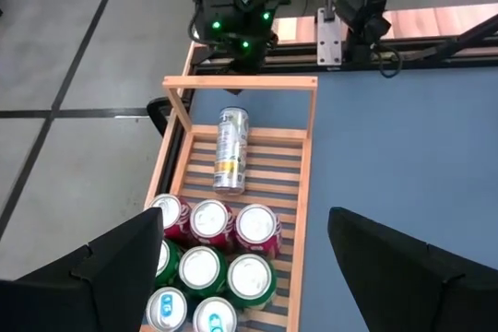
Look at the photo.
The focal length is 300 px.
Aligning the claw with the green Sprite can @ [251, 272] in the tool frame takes 0.030 m to the right and 0.193 m down.
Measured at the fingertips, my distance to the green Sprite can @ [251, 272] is 0.286 m.
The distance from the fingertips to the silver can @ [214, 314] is 0.279 m.
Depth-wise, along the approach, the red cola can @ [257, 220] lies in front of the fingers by 0.258 m.
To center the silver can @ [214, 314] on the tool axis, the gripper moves 0.015 m to the left and 0.221 m down.
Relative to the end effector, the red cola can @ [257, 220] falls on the right.
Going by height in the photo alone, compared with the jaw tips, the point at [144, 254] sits lower.
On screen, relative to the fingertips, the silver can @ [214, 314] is lower.
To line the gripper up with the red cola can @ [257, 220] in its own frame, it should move 0.042 m to the right and 0.147 m down.
